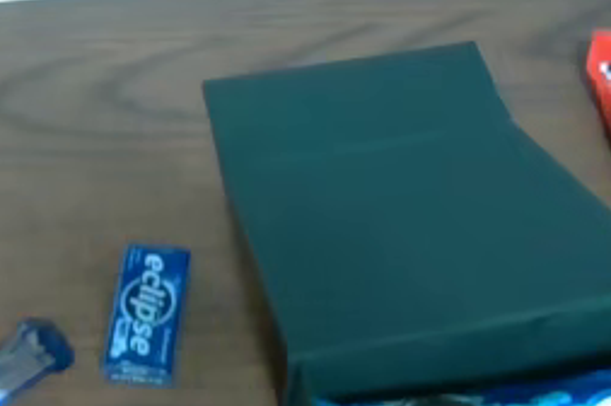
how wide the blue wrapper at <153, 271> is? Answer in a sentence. My estimate is 3.8cm.
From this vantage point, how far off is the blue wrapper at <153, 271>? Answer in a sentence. It's 44.9cm away.
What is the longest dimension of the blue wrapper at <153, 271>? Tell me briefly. Roughly 7.8cm at its longest.
